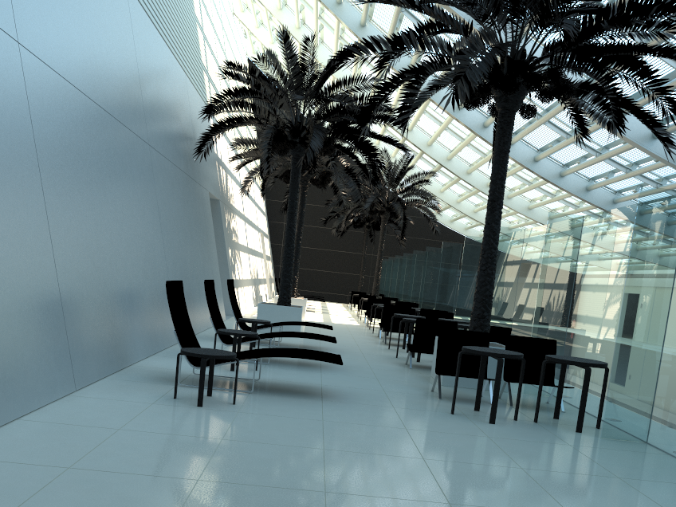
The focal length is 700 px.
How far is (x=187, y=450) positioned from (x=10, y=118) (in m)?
3.40

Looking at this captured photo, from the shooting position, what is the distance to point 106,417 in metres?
5.79

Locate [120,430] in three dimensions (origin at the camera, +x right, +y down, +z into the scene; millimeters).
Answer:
(-1733, 1397, 5404)

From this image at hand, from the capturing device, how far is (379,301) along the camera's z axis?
2231 centimetres

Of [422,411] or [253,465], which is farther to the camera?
[422,411]

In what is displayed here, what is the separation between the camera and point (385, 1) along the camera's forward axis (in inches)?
410

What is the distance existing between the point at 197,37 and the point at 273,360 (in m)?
12.2

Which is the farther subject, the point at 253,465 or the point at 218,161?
the point at 218,161

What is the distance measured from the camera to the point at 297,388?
27.4 ft

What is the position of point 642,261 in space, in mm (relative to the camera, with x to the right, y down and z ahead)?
(3145, 83, 7241)

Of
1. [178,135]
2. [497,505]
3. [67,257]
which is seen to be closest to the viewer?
[497,505]

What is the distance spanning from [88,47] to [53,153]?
2.43m

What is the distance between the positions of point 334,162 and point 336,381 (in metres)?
10.4

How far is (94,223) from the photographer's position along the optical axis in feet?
27.0

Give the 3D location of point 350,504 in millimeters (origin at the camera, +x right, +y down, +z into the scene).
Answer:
(76, 1545, 4130)

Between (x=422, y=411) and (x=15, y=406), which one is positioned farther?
(x=422, y=411)

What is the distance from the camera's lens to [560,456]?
610cm

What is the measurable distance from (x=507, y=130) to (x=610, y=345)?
3.72m

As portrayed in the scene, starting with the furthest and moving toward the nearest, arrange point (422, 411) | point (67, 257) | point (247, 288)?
point (247, 288) → point (422, 411) → point (67, 257)

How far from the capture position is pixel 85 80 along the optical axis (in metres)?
8.83

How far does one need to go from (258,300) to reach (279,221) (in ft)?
43.1

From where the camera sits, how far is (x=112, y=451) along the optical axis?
476 cm

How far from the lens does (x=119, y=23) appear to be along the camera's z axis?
36.4 feet
